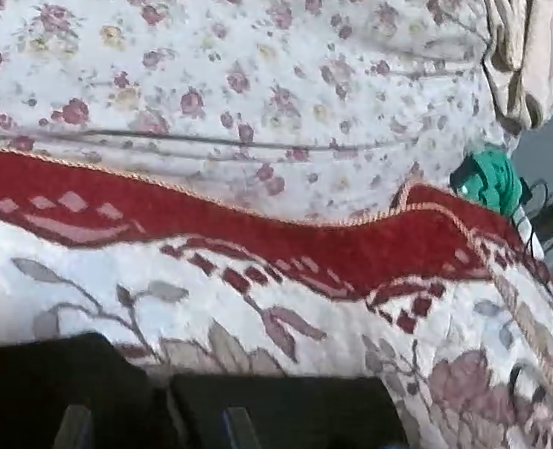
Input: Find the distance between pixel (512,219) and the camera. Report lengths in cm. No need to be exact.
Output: 79 cm
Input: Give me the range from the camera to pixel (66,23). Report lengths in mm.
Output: 357 mm
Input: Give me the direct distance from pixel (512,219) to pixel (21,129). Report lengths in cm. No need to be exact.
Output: 80 cm
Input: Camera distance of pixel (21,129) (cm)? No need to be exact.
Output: 36 cm
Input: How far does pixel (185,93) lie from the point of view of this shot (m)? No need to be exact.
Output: 0.44 m
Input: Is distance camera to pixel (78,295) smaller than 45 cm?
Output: yes
